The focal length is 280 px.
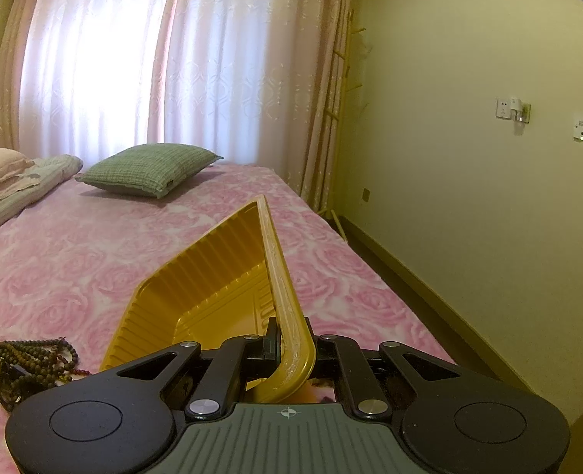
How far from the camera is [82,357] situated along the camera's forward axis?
0.244 metres

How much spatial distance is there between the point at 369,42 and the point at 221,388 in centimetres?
228.3

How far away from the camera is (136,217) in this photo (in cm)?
68.0

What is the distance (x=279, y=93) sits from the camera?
174.6cm

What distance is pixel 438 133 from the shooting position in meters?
1.261

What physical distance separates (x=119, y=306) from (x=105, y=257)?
7.11 inches

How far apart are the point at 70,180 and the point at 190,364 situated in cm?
139.4

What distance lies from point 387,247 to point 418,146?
67.3cm

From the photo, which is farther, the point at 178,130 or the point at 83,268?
the point at 178,130

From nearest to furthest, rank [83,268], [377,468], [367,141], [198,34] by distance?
[377,468] → [83,268] → [198,34] → [367,141]

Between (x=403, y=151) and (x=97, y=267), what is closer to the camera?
(x=97, y=267)

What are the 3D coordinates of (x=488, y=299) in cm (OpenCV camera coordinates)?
(85.7, 25.5, 101.7)

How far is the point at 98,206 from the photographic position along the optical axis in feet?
2.459

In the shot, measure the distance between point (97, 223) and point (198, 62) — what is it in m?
1.410

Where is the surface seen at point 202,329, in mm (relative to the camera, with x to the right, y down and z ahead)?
(-87, 89, 261)

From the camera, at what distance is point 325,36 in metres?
1.634

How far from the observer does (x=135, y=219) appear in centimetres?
67.1

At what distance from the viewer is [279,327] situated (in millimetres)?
110

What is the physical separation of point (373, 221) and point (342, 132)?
69.6cm

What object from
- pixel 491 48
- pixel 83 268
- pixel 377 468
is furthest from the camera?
pixel 491 48

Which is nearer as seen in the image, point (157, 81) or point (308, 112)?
point (157, 81)

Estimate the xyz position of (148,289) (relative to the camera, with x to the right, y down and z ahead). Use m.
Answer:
(-0.165, 0.059, 0.299)

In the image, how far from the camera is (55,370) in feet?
0.678
